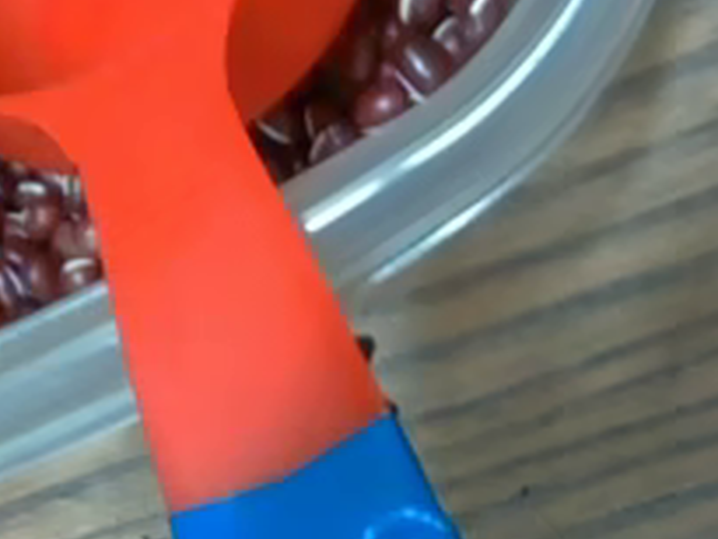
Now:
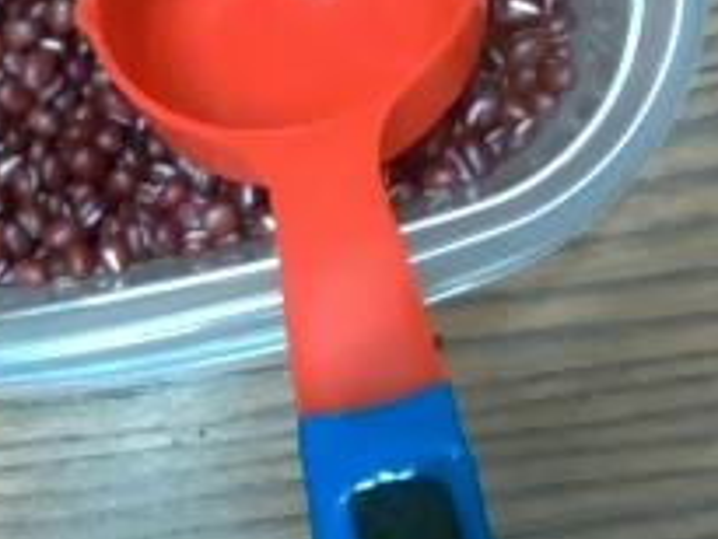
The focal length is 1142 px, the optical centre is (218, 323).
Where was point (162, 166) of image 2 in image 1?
[29, 184]
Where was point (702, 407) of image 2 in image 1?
out of view
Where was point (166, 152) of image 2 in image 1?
[25, 165]
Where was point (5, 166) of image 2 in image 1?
out of view
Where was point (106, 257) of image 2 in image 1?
out of view
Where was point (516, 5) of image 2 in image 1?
out of view
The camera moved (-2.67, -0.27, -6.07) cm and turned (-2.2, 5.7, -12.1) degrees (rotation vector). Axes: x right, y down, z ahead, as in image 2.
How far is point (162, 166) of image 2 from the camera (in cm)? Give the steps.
Same point in image 1: (29, 184)
Lens distortion: small
With the camera's turn undone = (29, 184) rotated by (2.2, -5.7, 12.1) degrees = (-51, 86)
Parallax in x = -51 - 162 = -213 px
Pixels from centre = -51 - 218 = -269 px
Depth = (focal length * move right - pixels from centre * move ahead) / parallax = (1142 * (-2.67) - (-269) * (-6.07)) / (-213) = (-3049.14 - 1632.83) / (-213) = -4681.97 / (-213) = 22.0 cm
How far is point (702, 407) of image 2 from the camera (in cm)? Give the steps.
Same point in image 1: out of view, so can't triangulate
Depth by eye ~ 22.6 cm
